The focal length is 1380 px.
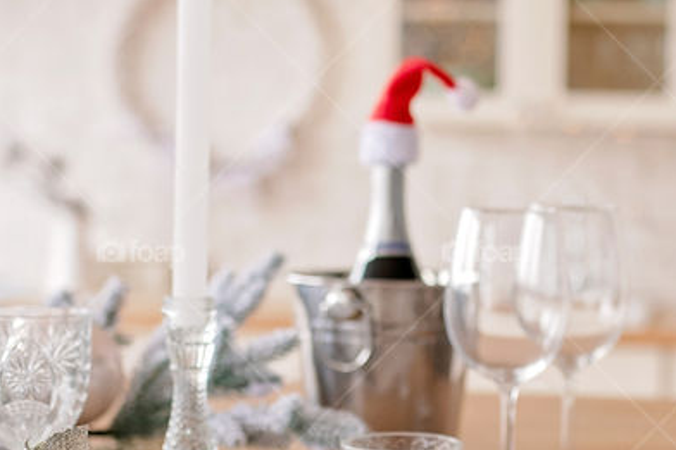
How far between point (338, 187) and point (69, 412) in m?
2.39

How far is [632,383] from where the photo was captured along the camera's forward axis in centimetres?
272

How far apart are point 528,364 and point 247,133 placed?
2.36 metres

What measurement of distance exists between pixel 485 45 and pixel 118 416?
199 centimetres

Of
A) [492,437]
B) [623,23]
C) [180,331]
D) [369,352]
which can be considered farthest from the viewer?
[623,23]

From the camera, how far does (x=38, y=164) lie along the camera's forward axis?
11.3ft

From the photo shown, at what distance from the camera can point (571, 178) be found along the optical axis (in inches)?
126

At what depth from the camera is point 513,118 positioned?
2.95 m

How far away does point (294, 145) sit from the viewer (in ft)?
10.9

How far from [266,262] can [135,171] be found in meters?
2.26

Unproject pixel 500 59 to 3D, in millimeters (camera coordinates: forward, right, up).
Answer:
(2964, 351, 356)

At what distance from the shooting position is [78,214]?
3.21 meters

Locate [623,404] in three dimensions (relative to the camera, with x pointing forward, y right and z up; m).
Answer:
(1.52, 0.32, -0.20)

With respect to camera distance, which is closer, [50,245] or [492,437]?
[492,437]

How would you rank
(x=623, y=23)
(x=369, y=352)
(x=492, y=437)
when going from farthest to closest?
1. (x=623, y=23)
2. (x=492, y=437)
3. (x=369, y=352)

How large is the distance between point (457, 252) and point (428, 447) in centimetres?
22

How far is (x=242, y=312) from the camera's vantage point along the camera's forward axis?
3.94ft

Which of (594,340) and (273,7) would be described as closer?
(594,340)

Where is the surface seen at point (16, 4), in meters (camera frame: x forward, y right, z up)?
(3.51, -0.79, 0.54)

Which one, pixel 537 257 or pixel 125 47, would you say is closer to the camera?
pixel 537 257

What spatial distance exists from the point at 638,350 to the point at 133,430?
176cm

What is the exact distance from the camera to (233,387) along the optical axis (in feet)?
3.91

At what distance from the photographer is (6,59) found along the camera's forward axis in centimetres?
351
